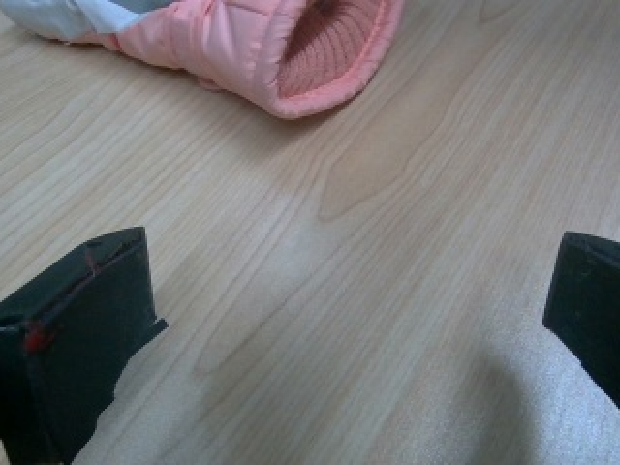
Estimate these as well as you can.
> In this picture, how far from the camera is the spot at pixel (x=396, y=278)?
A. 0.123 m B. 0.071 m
A
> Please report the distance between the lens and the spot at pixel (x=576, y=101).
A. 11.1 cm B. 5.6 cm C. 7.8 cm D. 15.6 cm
D
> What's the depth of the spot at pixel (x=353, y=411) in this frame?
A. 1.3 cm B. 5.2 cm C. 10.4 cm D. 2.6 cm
C
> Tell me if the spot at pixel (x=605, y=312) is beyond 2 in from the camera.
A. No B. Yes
B
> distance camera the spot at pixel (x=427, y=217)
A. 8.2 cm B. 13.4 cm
B
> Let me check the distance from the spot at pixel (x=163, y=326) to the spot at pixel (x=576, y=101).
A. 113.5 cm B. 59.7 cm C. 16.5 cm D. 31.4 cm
C
